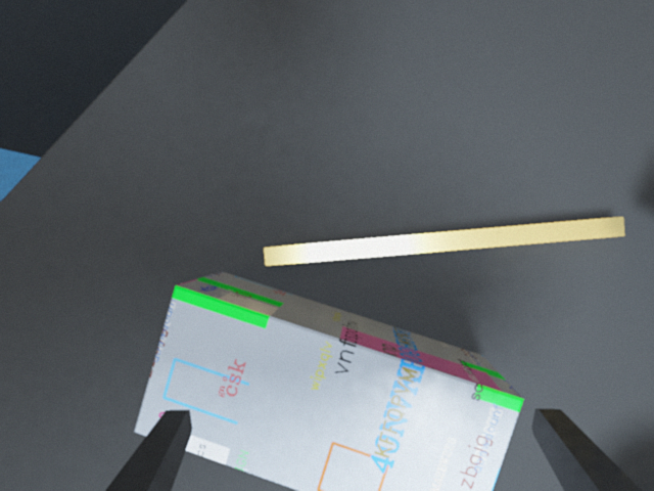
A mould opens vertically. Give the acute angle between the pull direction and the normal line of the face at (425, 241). 0°
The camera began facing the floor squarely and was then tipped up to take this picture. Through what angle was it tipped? 6°
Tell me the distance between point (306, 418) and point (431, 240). 4 inches
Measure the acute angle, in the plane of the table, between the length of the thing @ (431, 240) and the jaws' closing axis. 5°
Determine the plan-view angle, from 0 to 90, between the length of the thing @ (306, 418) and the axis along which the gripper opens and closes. 17°
